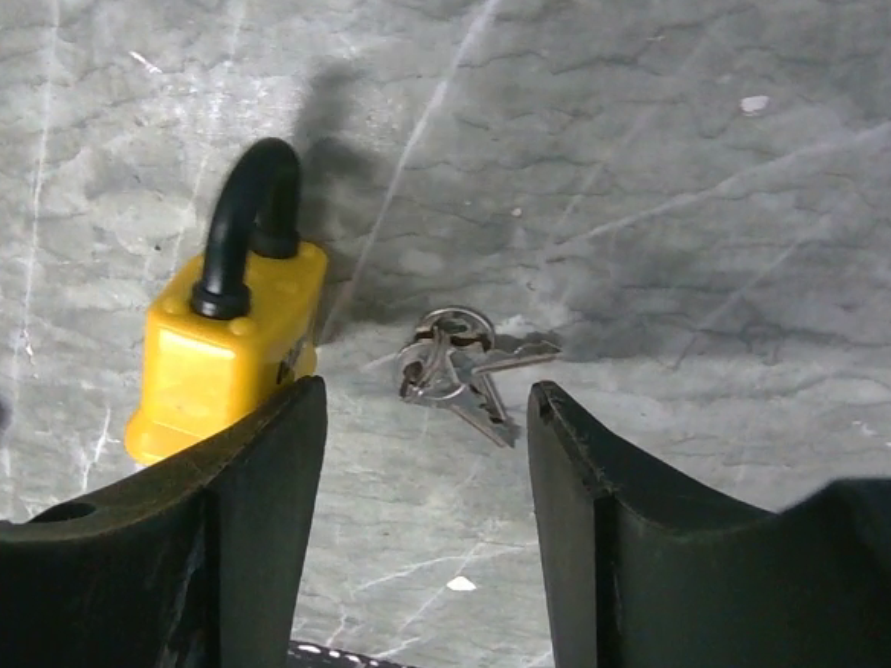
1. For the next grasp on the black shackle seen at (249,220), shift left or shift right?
left
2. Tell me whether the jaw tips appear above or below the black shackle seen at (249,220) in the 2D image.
Below.
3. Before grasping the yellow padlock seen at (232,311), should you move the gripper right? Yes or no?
No.
